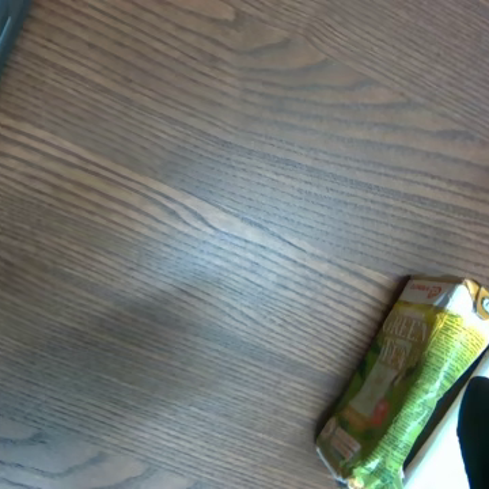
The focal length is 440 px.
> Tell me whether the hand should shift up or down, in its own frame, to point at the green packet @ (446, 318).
Down.
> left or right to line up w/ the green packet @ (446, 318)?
Right.
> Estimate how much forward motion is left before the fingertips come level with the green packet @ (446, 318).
130 millimeters.
